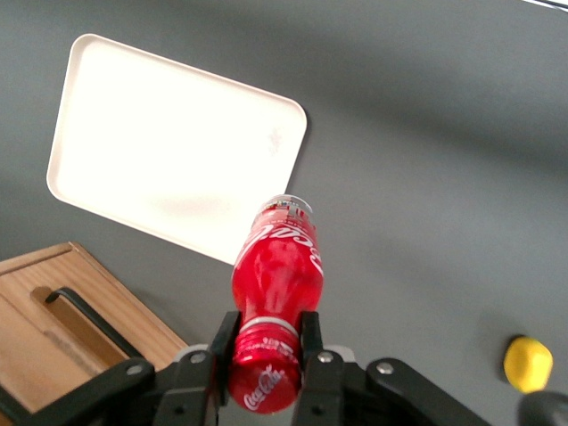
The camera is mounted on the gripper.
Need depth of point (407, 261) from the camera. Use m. 0.519
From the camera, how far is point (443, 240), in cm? 50.8
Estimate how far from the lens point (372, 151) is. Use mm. 499
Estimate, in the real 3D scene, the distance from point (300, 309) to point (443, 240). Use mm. 438
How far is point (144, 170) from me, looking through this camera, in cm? 54.0
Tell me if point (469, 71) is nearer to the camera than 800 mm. yep
